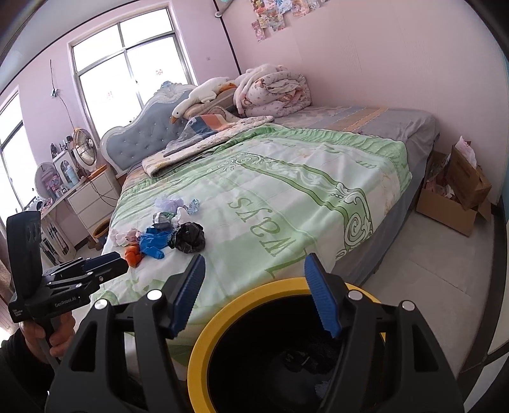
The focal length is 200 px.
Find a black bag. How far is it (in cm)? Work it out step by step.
Location: (189, 237)
Edges: (173, 232), (205, 242)
Size in the image = sqrt((205 - 173)^2 + (242 - 232)^2) = 34 px
Actual size ≈ 6.4 cm
Depth = focal length * actual size / size in the image = 200 * 6.4 / 34 = 37.6 cm
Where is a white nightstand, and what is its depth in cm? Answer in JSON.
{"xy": [92, 197], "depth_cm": 154.3}
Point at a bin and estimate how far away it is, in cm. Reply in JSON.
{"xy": [204, 346], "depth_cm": 21.2}
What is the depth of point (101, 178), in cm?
155.7
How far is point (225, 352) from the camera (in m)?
0.24
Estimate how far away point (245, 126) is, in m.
1.25
